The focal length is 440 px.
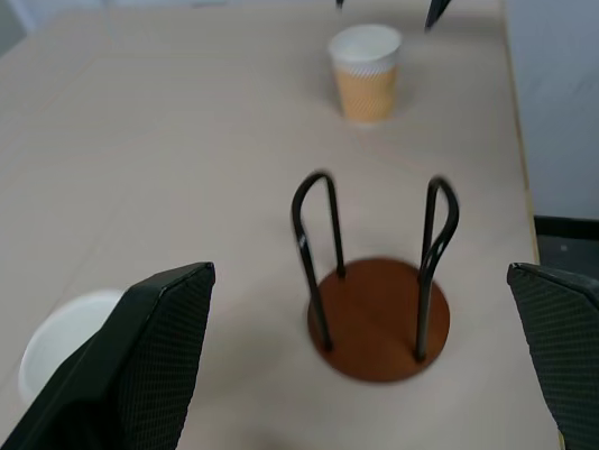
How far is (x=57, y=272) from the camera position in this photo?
41.8cm

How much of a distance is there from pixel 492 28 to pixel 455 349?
43.9 cm

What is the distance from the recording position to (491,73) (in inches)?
19.71

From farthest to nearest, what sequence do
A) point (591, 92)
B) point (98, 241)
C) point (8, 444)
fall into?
point (591, 92), point (98, 241), point (8, 444)

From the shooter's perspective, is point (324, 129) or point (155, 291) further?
point (324, 129)

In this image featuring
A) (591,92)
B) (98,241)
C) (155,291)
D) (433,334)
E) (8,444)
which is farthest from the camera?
(591,92)

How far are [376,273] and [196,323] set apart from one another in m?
0.270

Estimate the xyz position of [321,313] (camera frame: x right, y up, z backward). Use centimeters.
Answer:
(1.4, -5.8, -28.4)

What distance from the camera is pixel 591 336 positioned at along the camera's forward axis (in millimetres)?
70

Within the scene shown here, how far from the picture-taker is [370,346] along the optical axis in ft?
1.021

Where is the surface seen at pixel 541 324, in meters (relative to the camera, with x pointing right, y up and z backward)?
(0.050, -0.021, -0.088)

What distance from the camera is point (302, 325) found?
0.335 m

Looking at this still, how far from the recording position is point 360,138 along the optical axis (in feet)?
1.534

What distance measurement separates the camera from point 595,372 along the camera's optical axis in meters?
0.069

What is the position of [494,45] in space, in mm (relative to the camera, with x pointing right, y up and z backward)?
(235, 218, -532)

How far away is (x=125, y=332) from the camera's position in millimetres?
67

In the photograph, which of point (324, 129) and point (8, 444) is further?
point (324, 129)

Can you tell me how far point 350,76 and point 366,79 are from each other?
0.052 feet

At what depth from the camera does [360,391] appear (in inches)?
11.69

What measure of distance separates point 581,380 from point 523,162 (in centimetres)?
38.4

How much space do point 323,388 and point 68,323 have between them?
0.168m

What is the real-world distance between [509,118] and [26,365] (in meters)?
0.461

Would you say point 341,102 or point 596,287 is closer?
point 596,287
